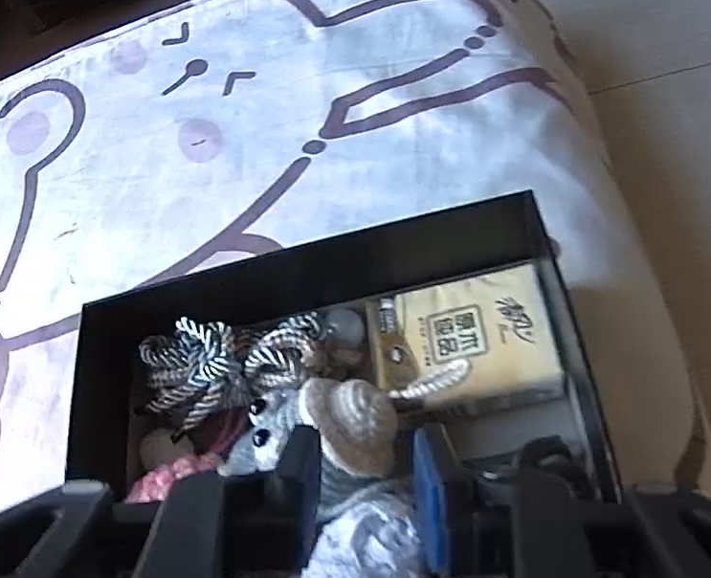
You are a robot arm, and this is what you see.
Where in the image can you see the cartoon-bear sheet? Write "None" for anything that's not in the picture.
<127, 137>
Find the yellow tissue pack and give the pixel. Write "None" for anything that's not in the picture.
<476, 343>
How much distance separates the camera from the point at <432, 234>, in inches?
about 11.0 inches
Work out how far the grey crochet doll @ <345, 413> is from the camera's viewpoint. Use inches. Write "None" for anything that's not in the picture.
about 10.0 inches
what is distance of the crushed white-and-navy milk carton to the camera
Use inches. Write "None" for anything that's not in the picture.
None
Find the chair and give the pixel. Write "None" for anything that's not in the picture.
None
depth of the black box @ <165, 303>
Use inches. Write "None" for anything that's not in the picture.
about 11.7 inches
